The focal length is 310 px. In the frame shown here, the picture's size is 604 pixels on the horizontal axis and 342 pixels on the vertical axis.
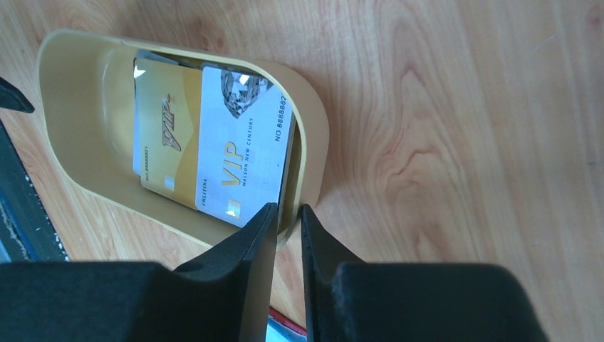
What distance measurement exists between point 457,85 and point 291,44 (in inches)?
3.37

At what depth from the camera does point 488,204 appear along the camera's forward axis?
14.7cm

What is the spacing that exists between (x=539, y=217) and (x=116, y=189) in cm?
24.6

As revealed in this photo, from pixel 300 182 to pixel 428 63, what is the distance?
80mm

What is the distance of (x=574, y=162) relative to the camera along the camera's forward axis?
12.9cm

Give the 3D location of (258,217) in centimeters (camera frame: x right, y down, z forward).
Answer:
(-1.6, 1.9, 12.1)

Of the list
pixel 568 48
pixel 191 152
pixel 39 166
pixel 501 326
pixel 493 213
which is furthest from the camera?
pixel 39 166

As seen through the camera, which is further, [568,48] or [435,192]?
[435,192]

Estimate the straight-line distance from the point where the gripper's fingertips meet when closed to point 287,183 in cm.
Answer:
1.6

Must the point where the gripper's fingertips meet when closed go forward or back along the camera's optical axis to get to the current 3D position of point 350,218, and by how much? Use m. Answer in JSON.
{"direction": "forward", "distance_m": 0.029}

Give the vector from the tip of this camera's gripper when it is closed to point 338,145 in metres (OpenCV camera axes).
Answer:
(0.028, -0.032, 0.020)

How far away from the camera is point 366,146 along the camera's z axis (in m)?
0.163

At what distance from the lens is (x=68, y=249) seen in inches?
12.70

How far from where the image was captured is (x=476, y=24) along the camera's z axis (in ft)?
0.426

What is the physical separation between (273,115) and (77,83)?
152 millimetres

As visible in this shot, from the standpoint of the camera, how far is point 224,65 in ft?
0.511

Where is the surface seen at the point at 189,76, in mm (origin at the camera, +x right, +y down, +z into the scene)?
(-59, -50, 165)

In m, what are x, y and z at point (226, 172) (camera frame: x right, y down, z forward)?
(-0.040, 0.002, 0.171)

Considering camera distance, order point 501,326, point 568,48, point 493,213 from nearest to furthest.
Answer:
1. point 501,326
2. point 568,48
3. point 493,213

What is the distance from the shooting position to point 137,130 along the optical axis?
197 millimetres

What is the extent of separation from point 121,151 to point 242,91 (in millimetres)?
135

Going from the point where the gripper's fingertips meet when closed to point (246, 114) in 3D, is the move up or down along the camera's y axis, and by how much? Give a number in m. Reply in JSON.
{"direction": "up", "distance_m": 0.047}

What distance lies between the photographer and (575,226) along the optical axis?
13.5 centimetres

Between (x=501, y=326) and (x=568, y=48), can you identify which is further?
(x=568, y=48)

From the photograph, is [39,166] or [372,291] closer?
[372,291]

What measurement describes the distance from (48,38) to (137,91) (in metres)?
0.054

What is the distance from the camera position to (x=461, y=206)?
15.2 centimetres
